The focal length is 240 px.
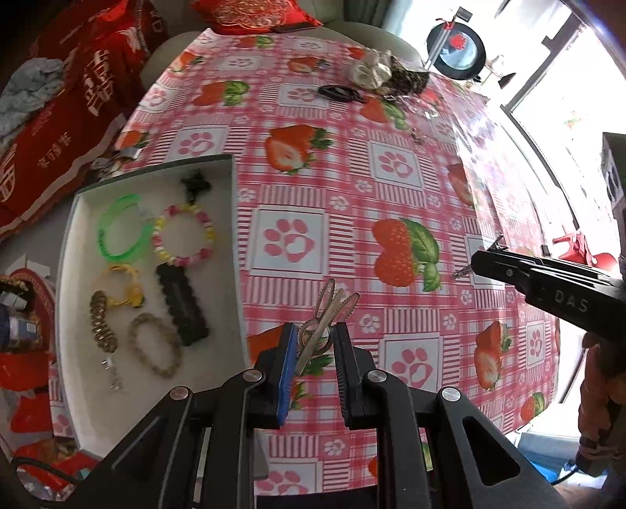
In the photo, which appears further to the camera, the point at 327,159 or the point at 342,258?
the point at 327,159

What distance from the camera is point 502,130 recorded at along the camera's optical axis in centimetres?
41.1

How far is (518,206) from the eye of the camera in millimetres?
323

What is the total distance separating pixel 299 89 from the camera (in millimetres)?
305

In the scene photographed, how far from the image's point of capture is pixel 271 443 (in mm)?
174

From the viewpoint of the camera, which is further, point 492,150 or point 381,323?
point 492,150

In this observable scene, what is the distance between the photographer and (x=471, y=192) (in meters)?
0.30

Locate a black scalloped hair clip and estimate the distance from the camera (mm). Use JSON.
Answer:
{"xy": [182, 305], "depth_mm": 186}

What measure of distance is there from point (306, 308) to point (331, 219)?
0.307ft

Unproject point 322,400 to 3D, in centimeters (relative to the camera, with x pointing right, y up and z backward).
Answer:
(0.6, -11.9, -19.4)

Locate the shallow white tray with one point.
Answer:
[71, 250]

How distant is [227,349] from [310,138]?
0.26 metres

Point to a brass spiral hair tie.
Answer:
[102,321]

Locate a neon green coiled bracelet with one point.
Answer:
(123, 231)

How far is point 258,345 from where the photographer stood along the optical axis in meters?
0.20

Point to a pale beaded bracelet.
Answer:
[156, 344]

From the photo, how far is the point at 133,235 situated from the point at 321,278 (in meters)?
0.20

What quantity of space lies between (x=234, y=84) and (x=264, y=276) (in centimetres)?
32.3

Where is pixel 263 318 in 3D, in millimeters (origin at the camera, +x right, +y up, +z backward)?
(-46, -45, -206)

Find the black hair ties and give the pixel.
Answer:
(338,93)

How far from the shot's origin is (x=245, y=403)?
0.07 m

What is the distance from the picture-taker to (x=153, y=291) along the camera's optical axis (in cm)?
18.7

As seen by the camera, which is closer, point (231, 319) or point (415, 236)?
point (231, 319)
